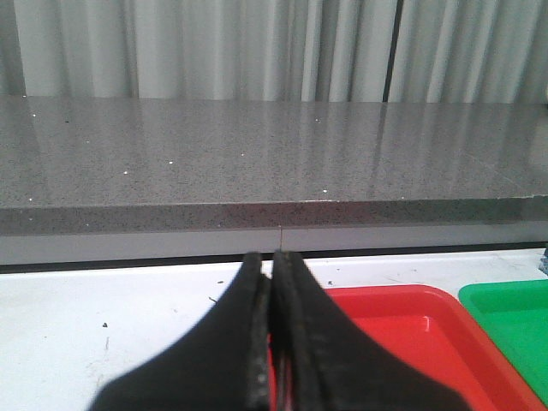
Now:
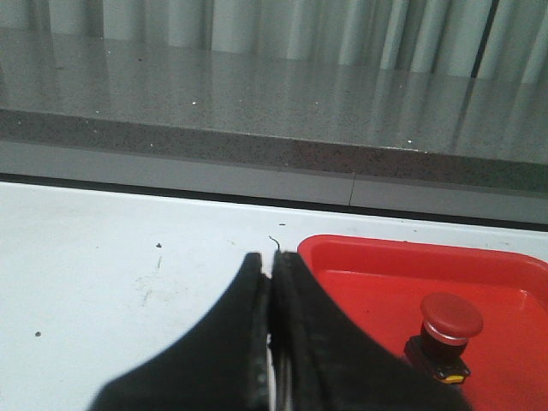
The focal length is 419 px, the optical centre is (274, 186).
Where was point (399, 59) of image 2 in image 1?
[318, 91]
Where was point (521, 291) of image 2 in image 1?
[424, 317]
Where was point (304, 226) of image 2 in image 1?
hidden
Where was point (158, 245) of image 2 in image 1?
[105, 324]
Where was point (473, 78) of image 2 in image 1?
[384, 102]
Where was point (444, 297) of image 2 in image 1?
hidden
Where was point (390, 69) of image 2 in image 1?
[311, 101]
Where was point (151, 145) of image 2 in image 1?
[87, 224]
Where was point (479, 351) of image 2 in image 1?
hidden
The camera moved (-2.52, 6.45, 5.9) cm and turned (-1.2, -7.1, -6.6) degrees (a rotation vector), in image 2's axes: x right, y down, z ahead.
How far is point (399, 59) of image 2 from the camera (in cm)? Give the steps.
Same point in image 1: (318, 91)
Lens distortion: small
With the camera's turn undone = (318, 91) rotated by (1.2, 7.1, 6.6) degrees = (383, 88)
Shift in y = 88 - 59 = 29 px
Pixels from centre = 88 - 186 = -98 px
Depth = (focal length * move down - pixels from centre * move ahead) / shift = (419 * 6.45 - (-98) * 5.9) / 29 = (2702.55 - (-578.2)) / 29 = 3280.75 / 29 = 113.1 cm
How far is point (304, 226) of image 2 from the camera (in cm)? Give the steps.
Same point in image 1: hidden, so can't triangulate
Estimated depth: about 50.9 cm
